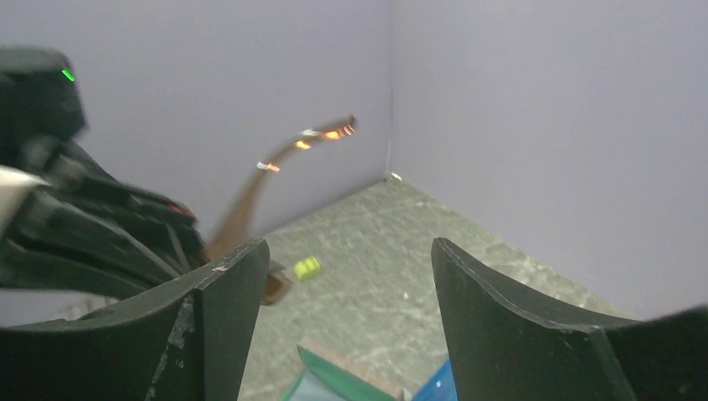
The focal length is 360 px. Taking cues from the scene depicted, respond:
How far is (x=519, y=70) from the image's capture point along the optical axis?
2.079 ft

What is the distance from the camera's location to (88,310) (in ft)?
2.180

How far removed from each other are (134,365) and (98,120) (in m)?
0.647

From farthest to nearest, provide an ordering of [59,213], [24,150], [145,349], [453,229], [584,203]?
[453,229]
[584,203]
[24,150]
[59,213]
[145,349]

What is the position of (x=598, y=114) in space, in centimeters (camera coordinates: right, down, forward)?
(36.9, -13.2, 55.8)

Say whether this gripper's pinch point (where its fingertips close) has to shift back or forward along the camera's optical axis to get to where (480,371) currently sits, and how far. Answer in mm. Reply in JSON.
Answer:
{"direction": "back", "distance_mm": 59}

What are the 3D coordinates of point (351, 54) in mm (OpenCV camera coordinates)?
(-19, -322, 809)

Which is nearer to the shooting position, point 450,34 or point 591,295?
point 591,295

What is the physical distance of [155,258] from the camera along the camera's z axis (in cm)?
21.8

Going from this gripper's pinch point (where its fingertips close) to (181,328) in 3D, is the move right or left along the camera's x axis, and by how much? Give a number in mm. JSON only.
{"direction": "left", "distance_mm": 34}

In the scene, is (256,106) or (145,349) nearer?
(145,349)

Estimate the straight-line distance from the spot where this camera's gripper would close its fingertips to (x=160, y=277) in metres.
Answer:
0.138

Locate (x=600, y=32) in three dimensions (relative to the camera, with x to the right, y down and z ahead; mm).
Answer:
(346, -240, 516)

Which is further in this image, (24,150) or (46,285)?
(24,150)

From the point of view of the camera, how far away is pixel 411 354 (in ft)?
1.898

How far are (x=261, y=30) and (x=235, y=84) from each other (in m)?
0.110

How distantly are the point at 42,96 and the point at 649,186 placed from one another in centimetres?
70.8

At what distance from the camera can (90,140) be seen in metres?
0.573

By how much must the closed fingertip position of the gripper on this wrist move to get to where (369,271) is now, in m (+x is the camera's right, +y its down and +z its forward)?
(0.023, 0.128, 0.578)

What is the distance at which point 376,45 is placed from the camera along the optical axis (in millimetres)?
841

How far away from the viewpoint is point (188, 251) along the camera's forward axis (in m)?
0.263

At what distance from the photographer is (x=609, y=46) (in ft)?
1.685

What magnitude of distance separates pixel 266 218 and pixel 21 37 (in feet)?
1.693

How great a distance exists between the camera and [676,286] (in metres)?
0.558

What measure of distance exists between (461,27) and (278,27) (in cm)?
35.1

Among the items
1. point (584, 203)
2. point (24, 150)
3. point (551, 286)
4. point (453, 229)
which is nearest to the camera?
point (24, 150)

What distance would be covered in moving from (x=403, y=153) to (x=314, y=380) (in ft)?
2.013
